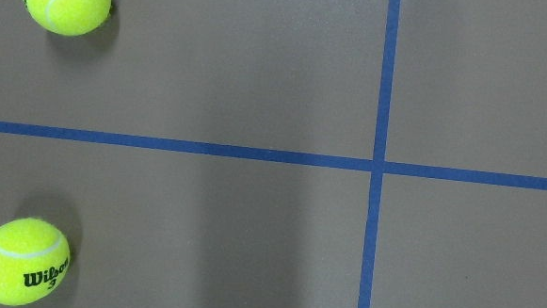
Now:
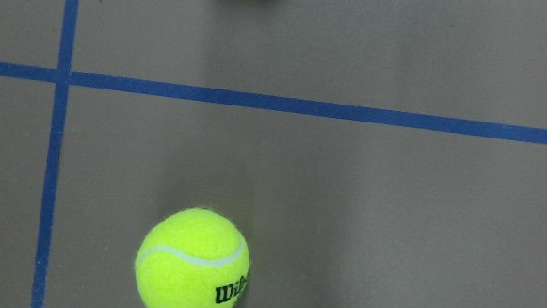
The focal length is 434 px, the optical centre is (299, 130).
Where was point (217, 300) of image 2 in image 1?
[26, 284]
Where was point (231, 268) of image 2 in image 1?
[39, 260]
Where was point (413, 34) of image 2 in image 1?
[203, 83]
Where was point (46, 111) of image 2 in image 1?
out of view
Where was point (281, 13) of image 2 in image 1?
[105, 69]
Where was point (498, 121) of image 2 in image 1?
[266, 148]
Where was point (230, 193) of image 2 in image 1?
[66, 207]
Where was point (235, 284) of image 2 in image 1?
[44, 272]
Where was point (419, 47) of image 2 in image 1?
[207, 93]
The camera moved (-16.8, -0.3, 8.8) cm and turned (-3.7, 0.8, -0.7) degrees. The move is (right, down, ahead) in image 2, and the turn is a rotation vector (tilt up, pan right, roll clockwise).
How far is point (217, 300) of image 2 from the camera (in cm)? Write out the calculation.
In image 1: (26, 284)
Lens distortion: small
Without the rotation = (26, 284) rotated by (3.7, -0.8, 0.7) degrees = (21, 251)
Shift in x = 21 - 217 = -196 px
Pixels from centre = 21 - 299 = -278 px
Depth = (focal length * move right - pixels from centre * move ahead) / shift = (434 * (-16.8) - (-278) * 8.8) / (-196) = (-7291.2 - (-2446.4)) / (-196) = -4844.8 / (-196) = 24.7 cm
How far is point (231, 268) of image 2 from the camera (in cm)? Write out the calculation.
In image 1: (39, 260)
Lens distortion: small
Without the rotation = (39, 260) rotated by (3.7, -0.8, 0.7) degrees = (34, 228)
Shift in x = 34 - 231 = -197 px
Pixels from centre = 34 - 299 = -265 px
Depth = (focal length * move right - pixels from centre * move ahead) / shift = (434 * (-16.8) - (-265) * 8.8) / (-197) = (-7291.2 - (-2332)) / (-197) = -4959.2 / (-197) = 25.2 cm
